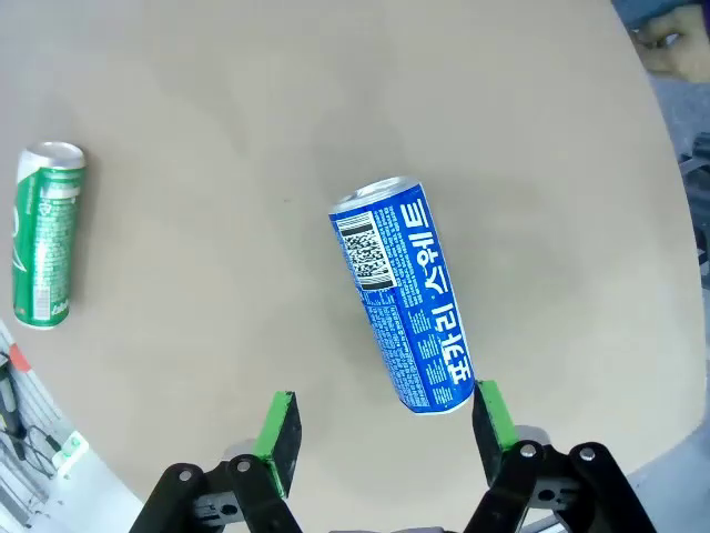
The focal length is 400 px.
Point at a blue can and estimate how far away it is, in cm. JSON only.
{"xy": [405, 294], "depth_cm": 19.4}
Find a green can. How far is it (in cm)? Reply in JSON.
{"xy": [43, 250], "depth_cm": 21.0}
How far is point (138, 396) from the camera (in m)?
0.29
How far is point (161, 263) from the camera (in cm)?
24.6
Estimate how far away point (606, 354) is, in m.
0.25
